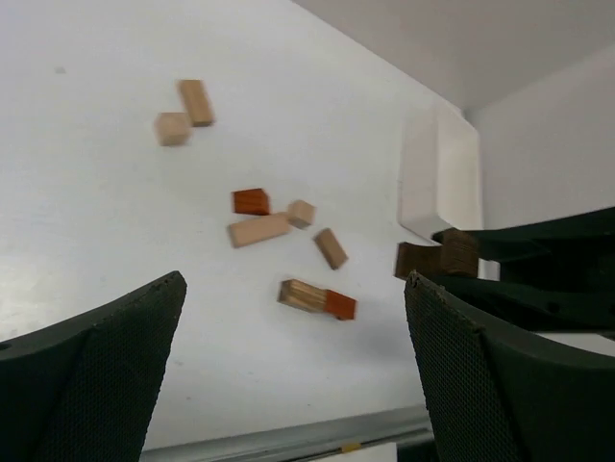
Operator: how far is the hand from the dark brown block at (248, 201) at the finger tips
[cm]
Robot: 36.3 cm
Operator: If the hand keeps moving straight where it points, how far until the fingertips are level with the tan block at (251, 231) in cm?
Robot: 23.4 cm
Operator: Which direction, left or right, aligns the end effector with the tan block at (251, 231)?
Robot: left
